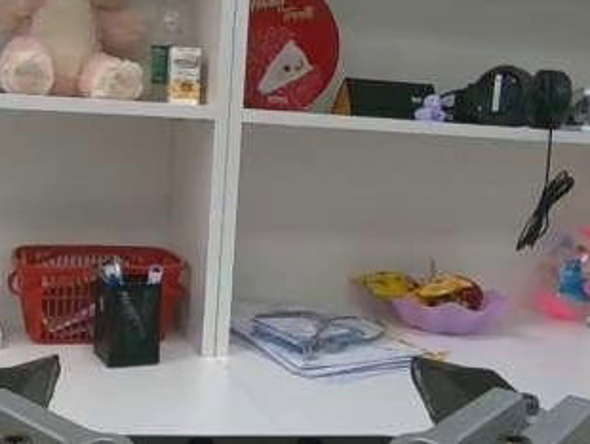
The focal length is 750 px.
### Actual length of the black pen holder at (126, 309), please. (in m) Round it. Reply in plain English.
About 0.12 m, I think.

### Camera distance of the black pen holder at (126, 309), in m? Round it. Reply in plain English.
0.98 m, roughly.

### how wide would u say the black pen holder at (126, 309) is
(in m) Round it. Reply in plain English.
Around 0.08 m across.

